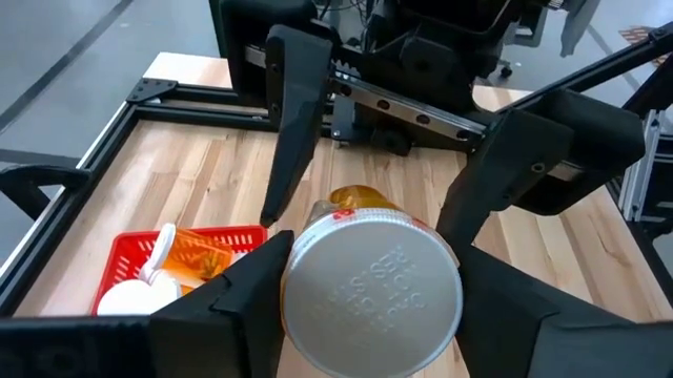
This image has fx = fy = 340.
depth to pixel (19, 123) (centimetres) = 167.7
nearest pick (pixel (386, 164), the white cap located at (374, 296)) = white cap located at (374, 296)
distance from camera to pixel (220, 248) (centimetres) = 35.9
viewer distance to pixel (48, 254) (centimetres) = 37.8
